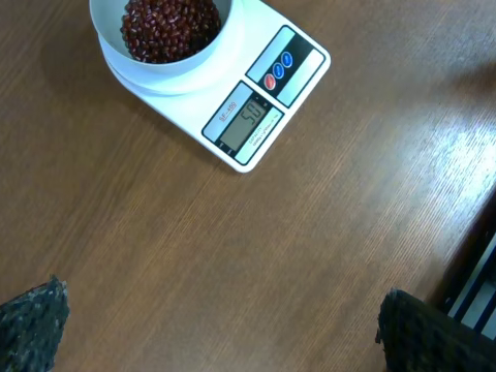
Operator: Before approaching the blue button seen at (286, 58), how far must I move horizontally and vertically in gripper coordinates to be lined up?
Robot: right: 5.8 centimeters and up: 4.0 centimeters
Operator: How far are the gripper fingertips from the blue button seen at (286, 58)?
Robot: 29.8 centimeters
